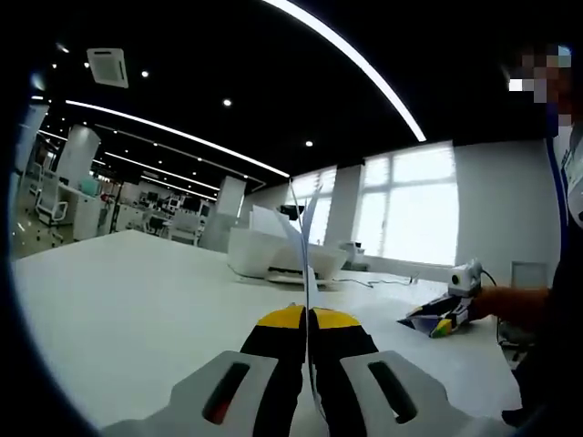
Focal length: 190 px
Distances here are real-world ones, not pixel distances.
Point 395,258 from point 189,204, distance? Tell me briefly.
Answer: Point 395,258 and point 189,204 are 19.1 feet apart.
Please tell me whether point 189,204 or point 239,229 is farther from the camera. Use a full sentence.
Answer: Comparing point 189,204 with point 239,229, the object at greater depth is point 189,204.
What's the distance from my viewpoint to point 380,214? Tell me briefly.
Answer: Point 380,214 has a depth from the camera of 9.3 feet.
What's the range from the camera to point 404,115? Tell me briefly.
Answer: Point 404,115 has a depth from the camera of 5.9 feet.
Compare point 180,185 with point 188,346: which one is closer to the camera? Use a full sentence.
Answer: Checking point 180,185 against point 188,346, the one with less depth is point 188,346.
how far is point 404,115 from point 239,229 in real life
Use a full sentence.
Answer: Measured in 3D, the distance from point 239,229 to point 404,115 is 7.4 feet.
